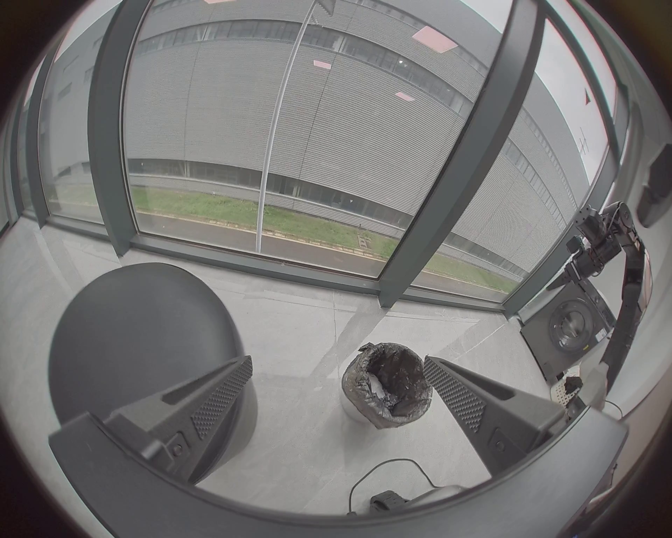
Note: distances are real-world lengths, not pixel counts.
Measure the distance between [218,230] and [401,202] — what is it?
81.5 cm

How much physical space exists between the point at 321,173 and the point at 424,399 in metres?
0.80

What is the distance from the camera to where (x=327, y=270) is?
3.123 feet

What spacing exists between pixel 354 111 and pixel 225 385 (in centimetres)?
71.3

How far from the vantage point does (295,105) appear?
0.46m

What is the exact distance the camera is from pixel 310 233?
0.79m

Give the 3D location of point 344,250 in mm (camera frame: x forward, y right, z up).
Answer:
(874, 46, 91)

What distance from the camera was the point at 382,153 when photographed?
0.57 m

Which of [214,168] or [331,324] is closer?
[214,168]

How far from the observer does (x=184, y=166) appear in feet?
1.68

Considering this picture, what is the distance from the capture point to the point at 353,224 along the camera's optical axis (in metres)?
0.77

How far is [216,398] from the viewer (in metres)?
0.06

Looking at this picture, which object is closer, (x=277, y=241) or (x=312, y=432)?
(x=312, y=432)

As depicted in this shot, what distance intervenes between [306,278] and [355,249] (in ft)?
0.90

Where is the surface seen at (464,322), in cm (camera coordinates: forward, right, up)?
(108.7, 90.8, -37.0)

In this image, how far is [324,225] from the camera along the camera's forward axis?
0.77 meters

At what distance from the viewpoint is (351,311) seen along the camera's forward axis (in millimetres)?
866

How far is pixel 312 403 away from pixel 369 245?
0.70 metres

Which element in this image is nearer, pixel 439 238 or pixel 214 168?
pixel 214 168

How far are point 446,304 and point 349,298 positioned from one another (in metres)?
0.74

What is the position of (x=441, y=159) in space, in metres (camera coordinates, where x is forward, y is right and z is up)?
(0.584, 0.416, 0.433)
